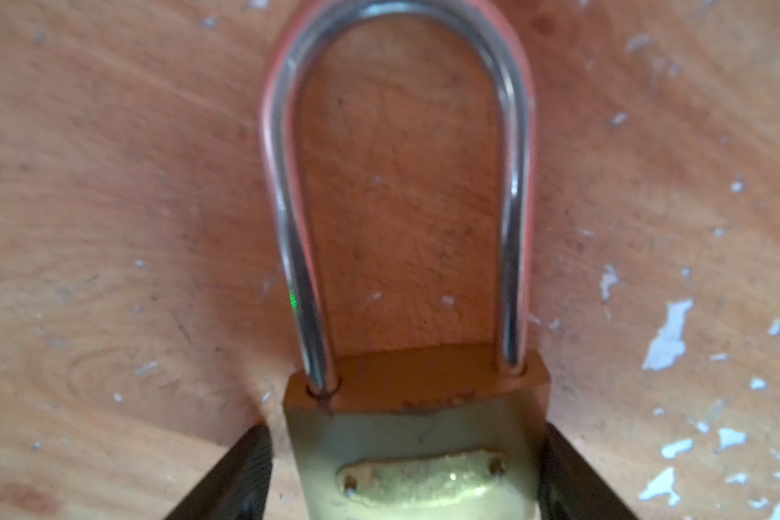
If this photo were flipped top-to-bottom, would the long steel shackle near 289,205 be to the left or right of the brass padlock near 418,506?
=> left
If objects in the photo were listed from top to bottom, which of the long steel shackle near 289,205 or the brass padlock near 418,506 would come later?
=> the brass padlock
